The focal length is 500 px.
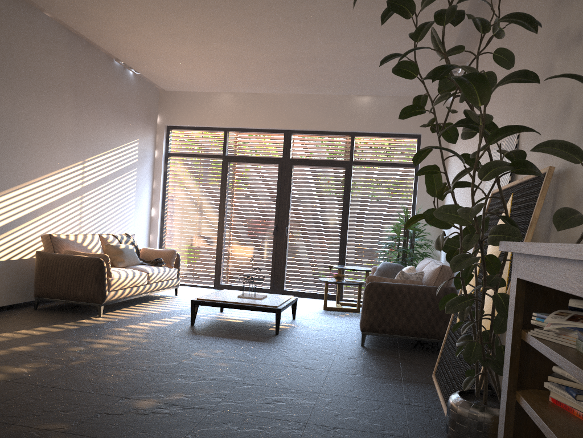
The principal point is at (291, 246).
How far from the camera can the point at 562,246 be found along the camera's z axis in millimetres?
1298

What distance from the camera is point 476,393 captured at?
251 cm

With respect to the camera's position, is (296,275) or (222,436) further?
(296,275)

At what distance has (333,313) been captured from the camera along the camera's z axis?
286 inches

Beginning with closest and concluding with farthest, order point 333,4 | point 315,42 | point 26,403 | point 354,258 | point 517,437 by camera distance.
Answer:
point 517,437
point 26,403
point 333,4
point 315,42
point 354,258

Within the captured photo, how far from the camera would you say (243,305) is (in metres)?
5.60

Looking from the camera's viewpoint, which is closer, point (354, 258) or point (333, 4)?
point (333, 4)

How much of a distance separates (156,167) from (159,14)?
13.0ft

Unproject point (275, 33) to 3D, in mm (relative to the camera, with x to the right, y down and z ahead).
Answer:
(-182, -2475, 5872)

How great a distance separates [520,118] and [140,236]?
22.3 feet

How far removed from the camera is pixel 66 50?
653 centimetres

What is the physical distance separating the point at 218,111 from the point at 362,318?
17.3 feet

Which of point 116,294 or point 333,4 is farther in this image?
point 116,294

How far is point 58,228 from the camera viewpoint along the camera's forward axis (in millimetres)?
6651

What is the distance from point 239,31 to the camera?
5.86 meters

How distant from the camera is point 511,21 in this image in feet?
7.95

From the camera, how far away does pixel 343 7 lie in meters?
5.07

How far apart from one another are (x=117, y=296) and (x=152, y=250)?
1.81 meters

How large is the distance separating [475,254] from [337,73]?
4999 millimetres

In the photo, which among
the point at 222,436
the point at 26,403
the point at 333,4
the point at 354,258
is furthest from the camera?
the point at 354,258

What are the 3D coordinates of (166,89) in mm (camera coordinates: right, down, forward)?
(-2158, -2706, 8704)

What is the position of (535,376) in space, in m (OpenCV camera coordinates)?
(0.93, 0.49, 1.93)

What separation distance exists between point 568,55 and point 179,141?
7.52 metres
